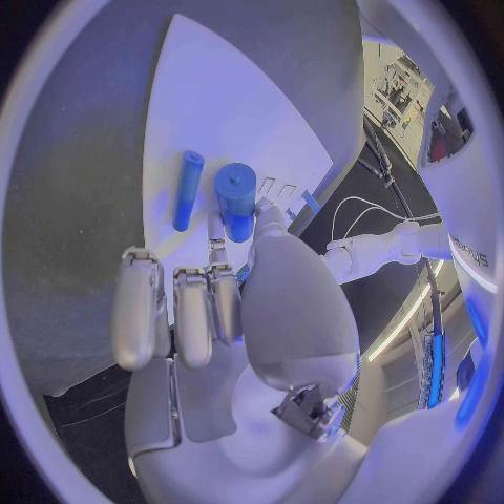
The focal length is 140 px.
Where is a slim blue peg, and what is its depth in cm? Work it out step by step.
Pixel: (187, 189)
Opposite edges: (180, 231), (194, 153)
Span in pixels = √((194 - 180)² + (231 - 153)²) = 79 px
Physical span ≈ 5.0 cm
Depth = focal length × physical span / span in pixels = 140 × 5.0 / 79 = 8.9 cm
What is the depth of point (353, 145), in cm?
32.5
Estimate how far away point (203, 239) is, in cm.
16.4
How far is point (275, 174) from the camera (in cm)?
17.1
